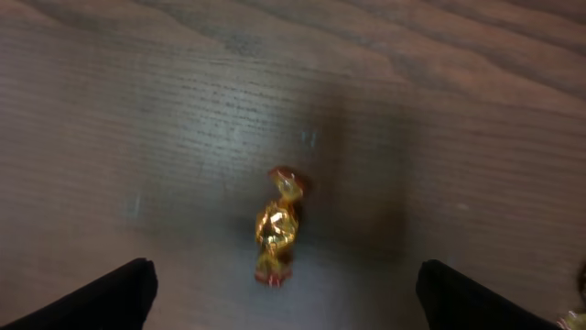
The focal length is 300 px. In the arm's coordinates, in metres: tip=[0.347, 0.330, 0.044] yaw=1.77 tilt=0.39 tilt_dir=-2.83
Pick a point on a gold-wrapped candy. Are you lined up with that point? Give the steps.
Gold-wrapped candy: pixel (276, 225)
Spot straight below the gripper: (297, 222)
Offset right in the picture: about -0.010 m
Offset up in the picture: about -0.002 m
Picture right, in the arm's axes = (cos(yaw), sin(yaw)) = (cos(1.77), sin(1.77)) = (-0.198, 0.980)
Picture up, in the arm's axes = (-sin(yaw), cos(yaw)) = (-0.980, -0.198)
Move = offset right * picture right + offset up * picture up = -0.010 * (-0.198, 0.980) + (-0.002) * (-0.980, -0.198) = (0.004, -0.009) m
Goal = tip + move = (0.347, 0.330) + (0.004, -0.009) = (0.351, 0.321) m
Length of the move = sqrt(0.004^2 + (-0.009)^2) = 0.010 m
Lined up (within 0.02 m)? 0.010 < 0.02, so yes
